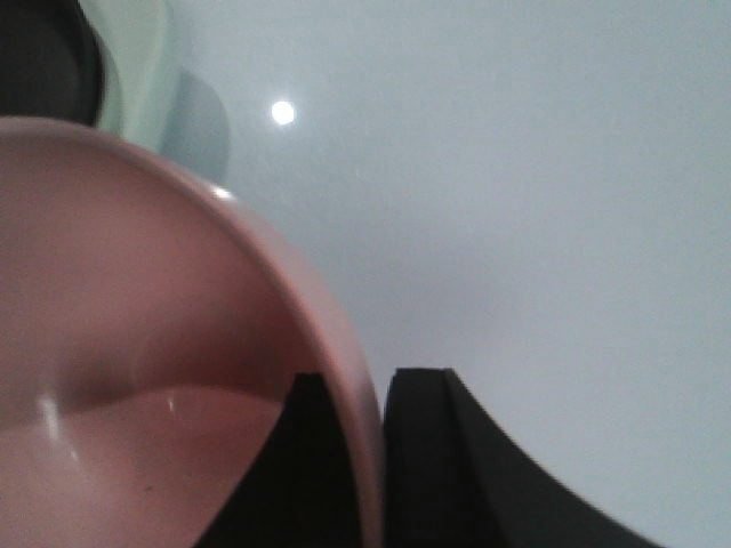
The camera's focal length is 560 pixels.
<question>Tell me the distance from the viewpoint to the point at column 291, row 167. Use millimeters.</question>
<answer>About 285 millimeters.</answer>
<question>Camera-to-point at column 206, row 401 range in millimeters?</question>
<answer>The point at column 206, row 401 sits about 159 millimeters away.</answer>
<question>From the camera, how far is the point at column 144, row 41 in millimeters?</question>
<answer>The camera is 243 millimeters from the point at column 144, row 41.</answer>
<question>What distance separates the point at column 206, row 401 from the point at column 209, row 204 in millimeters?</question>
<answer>About 97 millimeters apart.</answer>
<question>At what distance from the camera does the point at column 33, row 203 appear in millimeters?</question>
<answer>That's 133 millimeters.</answer>
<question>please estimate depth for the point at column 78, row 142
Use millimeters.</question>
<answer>The depth is 126 millimeters.</answer>
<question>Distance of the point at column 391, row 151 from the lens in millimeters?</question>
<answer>Around 284 millimeters.</answer>
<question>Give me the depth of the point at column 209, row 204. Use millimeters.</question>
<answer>About 231 millimeters.</answer>
